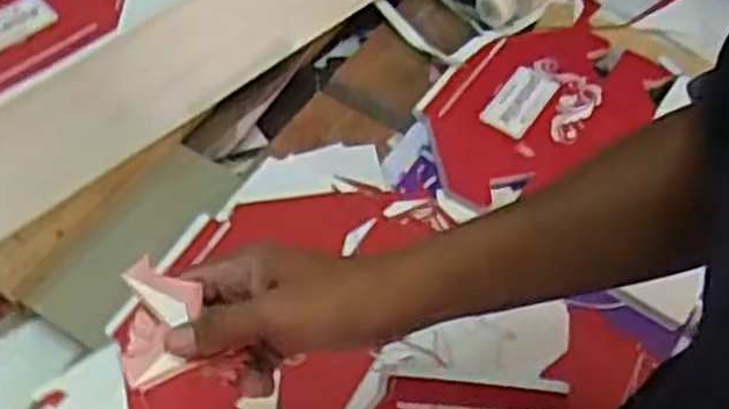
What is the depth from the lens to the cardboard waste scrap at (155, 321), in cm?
51.6
